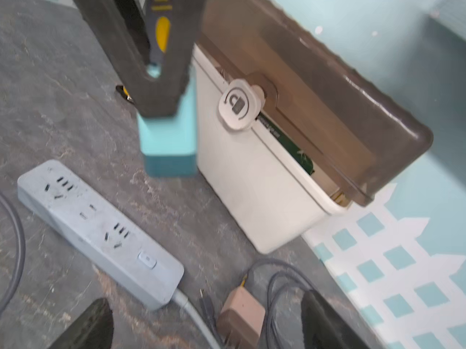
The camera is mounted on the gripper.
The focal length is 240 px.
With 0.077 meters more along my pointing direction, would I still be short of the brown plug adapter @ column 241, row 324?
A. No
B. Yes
B. Yes

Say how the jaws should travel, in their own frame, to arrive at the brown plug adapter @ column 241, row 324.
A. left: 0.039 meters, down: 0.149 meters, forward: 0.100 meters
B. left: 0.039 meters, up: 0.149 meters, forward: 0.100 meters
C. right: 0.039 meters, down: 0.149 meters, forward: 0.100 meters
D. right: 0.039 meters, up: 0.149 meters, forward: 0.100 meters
C. right: 0.039 meters, down: 0.149 meters, forward: 0.100 meters

